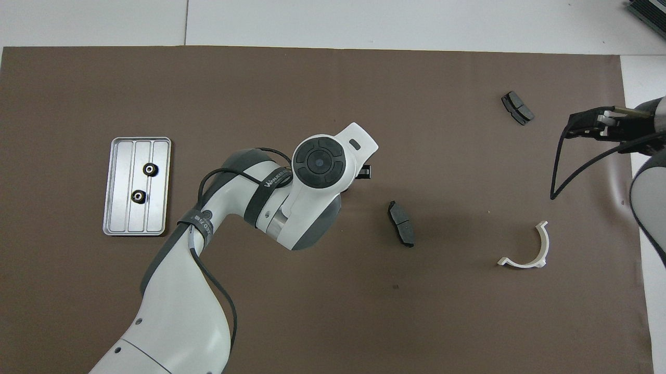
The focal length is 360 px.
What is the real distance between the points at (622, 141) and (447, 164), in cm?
40.3
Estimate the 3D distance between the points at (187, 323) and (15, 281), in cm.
75.6
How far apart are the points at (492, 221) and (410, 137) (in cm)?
28.5
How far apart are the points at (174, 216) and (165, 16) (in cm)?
53.2
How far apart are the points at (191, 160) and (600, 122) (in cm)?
82.0
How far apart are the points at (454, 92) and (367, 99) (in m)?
0.23
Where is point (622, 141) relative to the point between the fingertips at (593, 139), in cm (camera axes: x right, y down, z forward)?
-2.4, 1.4, -8.9
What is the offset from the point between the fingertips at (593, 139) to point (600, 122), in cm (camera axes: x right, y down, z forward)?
-6.4, -1.0, -10.0
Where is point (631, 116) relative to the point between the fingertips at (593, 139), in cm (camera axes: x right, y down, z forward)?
-3.8, -1.5, -12.2
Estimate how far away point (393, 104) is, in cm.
91.1
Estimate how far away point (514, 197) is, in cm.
88.6
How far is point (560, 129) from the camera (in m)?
0.90
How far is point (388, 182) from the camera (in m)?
0.88
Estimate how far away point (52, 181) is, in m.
0.88
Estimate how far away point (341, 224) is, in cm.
86.6
